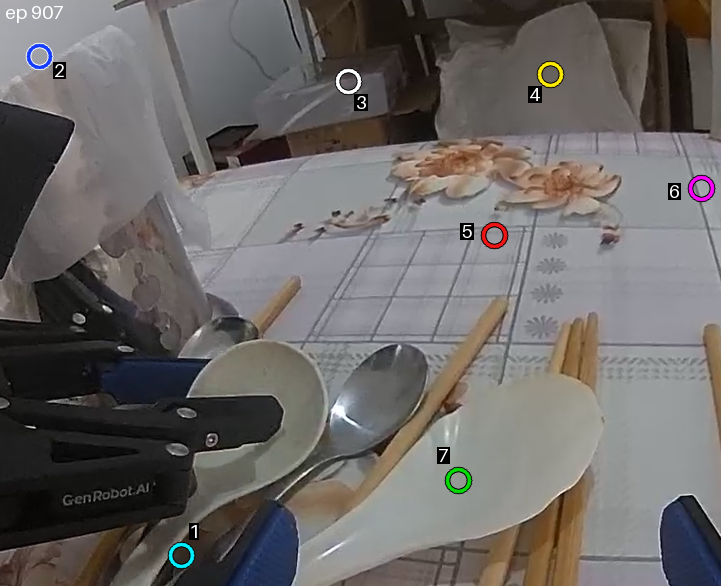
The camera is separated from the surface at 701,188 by 31.0 cm.
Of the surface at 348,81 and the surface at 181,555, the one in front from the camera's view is the surface at 181,555.
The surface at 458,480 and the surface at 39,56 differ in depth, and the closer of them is the surface at 458,480.
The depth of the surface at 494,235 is 31.6 cm.
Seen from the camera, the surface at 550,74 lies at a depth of 128.9 cm.
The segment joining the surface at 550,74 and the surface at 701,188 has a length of 110.7 cm.
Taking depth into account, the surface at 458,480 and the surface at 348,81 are 112.7 cm apart.
